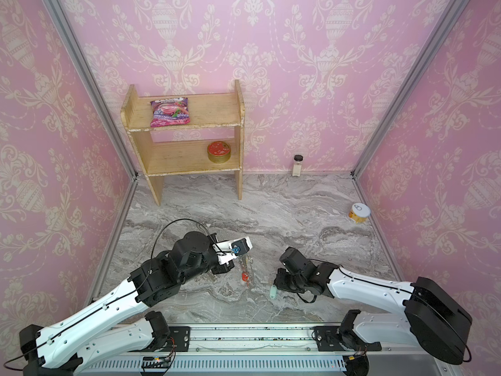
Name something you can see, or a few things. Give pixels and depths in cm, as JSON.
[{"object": "orange fruit can", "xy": [359, 212], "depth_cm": 100.6}, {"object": "spice jar black lid", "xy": [297, 167], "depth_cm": 118.1}, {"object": "wooden two-tier shelf", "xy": [159, 161], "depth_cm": 98.5}, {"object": "aluminium base rail", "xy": [217, 337], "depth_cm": 76.3}]
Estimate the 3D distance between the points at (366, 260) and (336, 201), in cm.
29.9
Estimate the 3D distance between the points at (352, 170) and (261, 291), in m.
0.84
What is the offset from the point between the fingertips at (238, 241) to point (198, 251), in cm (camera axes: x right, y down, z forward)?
-8.5, -1.9, -19.6
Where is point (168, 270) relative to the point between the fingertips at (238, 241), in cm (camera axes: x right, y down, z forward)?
-15.7, 3.3, -15.3
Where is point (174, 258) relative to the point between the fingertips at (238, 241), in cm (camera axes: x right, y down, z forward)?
-13.7, -0.2, -18.3
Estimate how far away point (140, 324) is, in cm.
62.4
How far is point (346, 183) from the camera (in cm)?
120.3
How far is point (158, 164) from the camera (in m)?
0.97
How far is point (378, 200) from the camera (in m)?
1.10
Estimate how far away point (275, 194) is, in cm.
114.7
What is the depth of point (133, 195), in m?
1.16
